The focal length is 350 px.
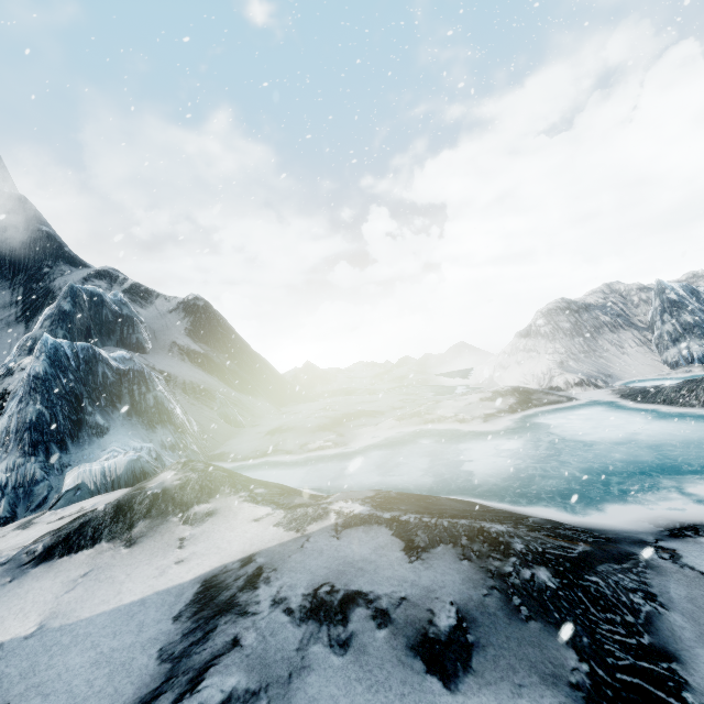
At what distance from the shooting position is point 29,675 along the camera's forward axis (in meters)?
3.84

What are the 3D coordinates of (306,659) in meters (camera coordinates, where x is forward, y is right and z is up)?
(3.16, -0.41, -2.76)

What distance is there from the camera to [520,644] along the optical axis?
9.82ft

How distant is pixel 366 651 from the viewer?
3156 millimetres

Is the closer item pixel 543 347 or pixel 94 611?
pixel 94 611

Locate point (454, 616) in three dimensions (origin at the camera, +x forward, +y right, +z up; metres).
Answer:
(3.32, 0.97, -2.49)

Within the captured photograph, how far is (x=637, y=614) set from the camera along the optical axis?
3.38 meters

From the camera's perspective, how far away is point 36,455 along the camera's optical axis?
433 inches

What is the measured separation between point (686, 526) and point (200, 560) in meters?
7.19

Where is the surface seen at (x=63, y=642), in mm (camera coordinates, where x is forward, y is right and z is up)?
(4258, -3493, -3519)

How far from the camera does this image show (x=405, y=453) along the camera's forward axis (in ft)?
39.7

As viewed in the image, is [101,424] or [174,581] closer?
[174,581]

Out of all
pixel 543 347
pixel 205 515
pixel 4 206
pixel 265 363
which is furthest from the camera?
pixel 4 206

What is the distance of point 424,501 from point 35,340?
22.0 m

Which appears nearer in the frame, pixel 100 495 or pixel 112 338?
pixel 100 495

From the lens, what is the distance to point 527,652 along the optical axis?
9.57 feet

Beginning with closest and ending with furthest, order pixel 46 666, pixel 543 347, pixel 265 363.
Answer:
pixel 46 666
pixel 543 347
pixel 265 363

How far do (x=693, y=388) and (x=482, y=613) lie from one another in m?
13.1

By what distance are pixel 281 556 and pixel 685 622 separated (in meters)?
4.39

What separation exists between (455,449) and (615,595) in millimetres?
8222

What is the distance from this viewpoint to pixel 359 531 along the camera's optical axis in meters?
4.91

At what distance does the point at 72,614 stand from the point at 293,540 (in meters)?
3.05

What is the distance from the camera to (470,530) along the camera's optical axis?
170 inches
